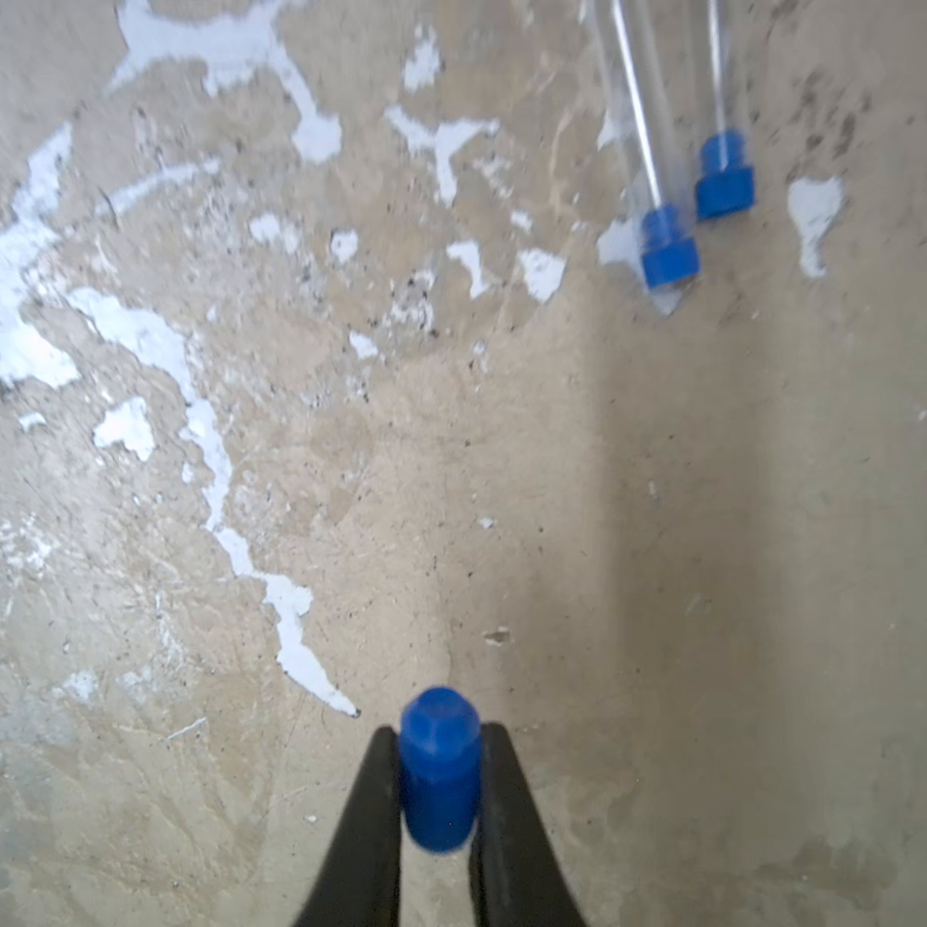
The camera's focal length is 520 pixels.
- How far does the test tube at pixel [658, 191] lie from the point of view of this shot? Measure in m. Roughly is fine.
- 0.16 m.
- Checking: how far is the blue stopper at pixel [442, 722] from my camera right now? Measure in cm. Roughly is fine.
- 8 cm.
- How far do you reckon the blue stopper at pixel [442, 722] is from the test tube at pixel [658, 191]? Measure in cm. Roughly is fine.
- 16 cm.
